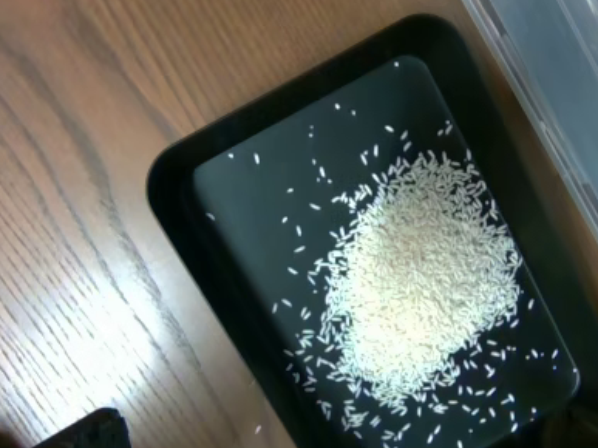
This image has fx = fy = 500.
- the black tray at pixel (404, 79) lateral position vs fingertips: 1.7 in to the right
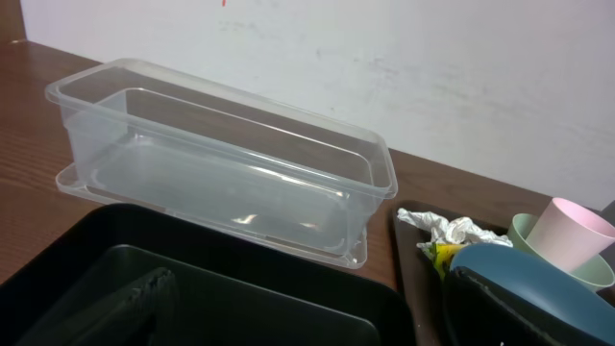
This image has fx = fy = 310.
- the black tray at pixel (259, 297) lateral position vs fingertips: 1.7 in to the left
